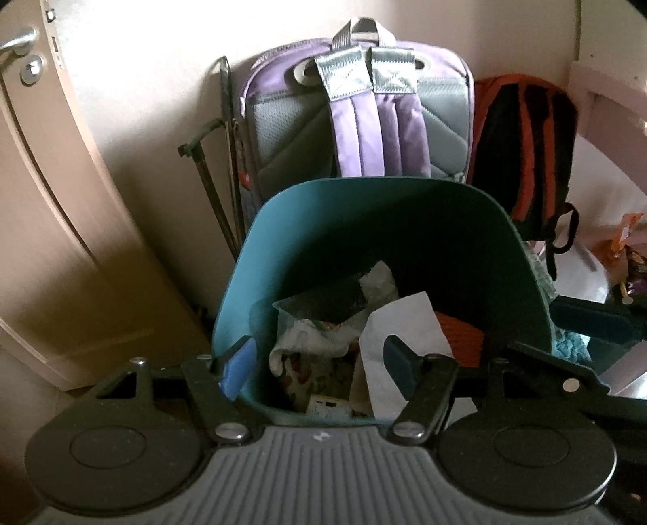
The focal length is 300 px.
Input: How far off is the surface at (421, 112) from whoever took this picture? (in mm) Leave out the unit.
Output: 296
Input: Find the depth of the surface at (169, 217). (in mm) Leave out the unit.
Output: 624
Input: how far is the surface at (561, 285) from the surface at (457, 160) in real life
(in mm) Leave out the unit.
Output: 514
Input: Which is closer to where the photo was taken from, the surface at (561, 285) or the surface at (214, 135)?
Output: surface at (214, 135)
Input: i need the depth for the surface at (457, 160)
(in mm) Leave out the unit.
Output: 370
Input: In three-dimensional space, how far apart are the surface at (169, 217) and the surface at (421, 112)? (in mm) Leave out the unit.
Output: 567
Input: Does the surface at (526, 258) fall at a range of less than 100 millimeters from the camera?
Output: no
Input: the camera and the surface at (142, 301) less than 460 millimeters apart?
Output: no
